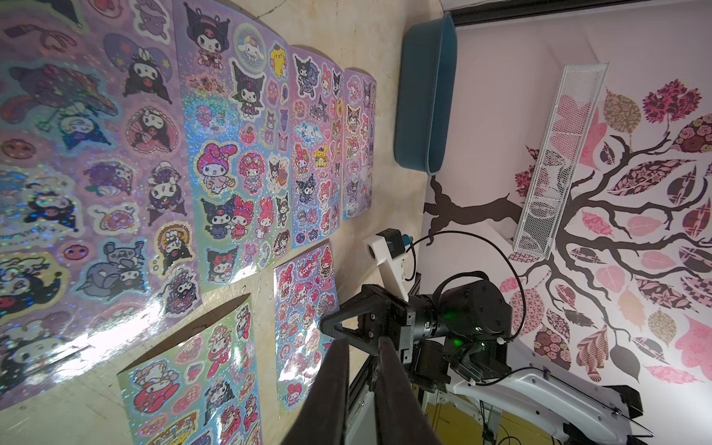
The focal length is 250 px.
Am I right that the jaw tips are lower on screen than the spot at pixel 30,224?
Yes

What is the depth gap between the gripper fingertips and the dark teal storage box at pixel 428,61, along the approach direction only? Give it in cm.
37.6 cm

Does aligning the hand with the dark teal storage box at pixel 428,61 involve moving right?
Yes

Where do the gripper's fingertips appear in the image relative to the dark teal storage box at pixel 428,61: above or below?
Below

